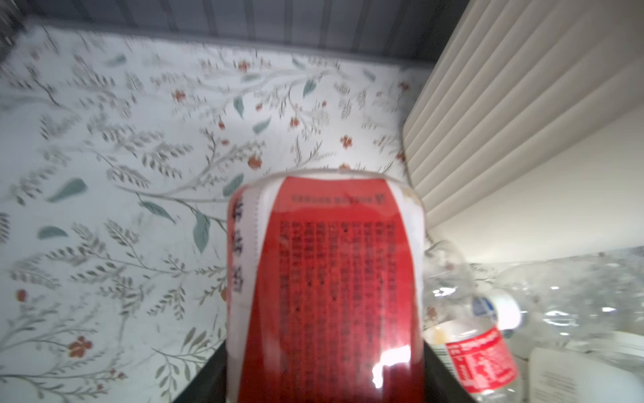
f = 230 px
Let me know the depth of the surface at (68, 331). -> 17.6 centimetres
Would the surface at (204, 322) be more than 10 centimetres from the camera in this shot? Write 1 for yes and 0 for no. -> 1
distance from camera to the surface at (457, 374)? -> 16.4 centimetres
